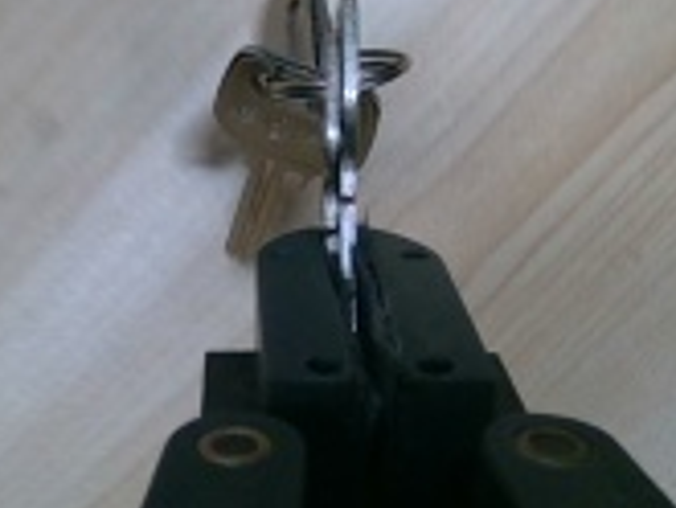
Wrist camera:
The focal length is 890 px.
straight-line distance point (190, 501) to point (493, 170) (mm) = 120
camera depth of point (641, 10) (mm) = 176
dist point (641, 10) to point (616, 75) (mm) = 14
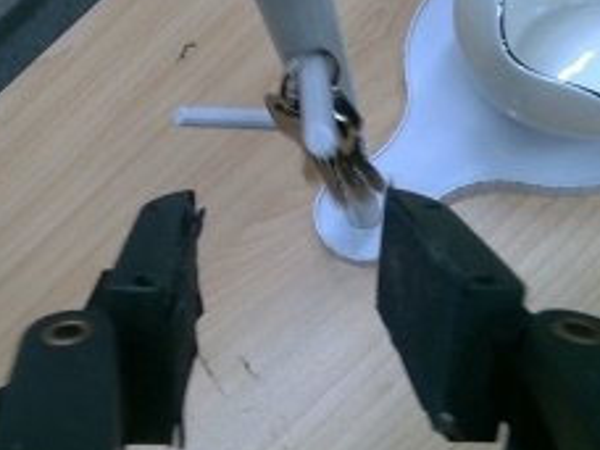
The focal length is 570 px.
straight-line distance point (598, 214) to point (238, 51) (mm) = 246
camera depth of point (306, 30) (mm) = 161
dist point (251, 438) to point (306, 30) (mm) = 241
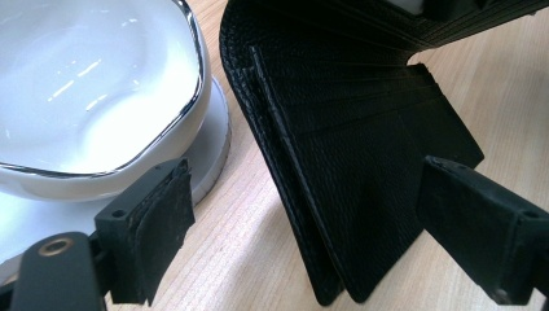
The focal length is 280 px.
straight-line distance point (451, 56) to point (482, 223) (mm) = 252
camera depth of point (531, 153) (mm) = 217
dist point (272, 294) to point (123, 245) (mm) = 126
